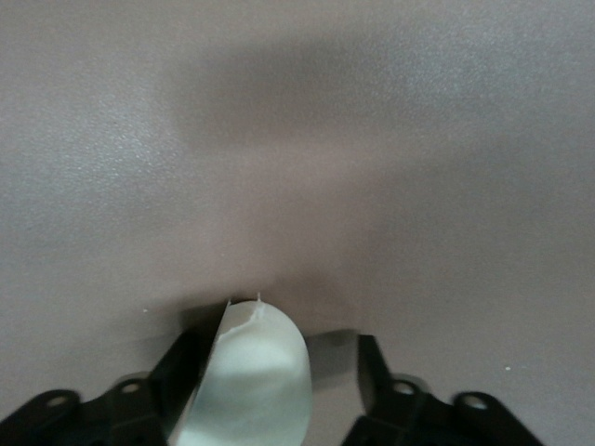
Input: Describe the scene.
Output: A pale, whitish object with a rounded edge sits between two black gripper fingers at the bottom of the view. Behind it is a plain, greyish surface with soft shadows and a few tiny bright specks.
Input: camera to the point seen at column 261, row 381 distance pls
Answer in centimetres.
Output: around 11.5 cm
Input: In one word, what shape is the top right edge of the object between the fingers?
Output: Curved
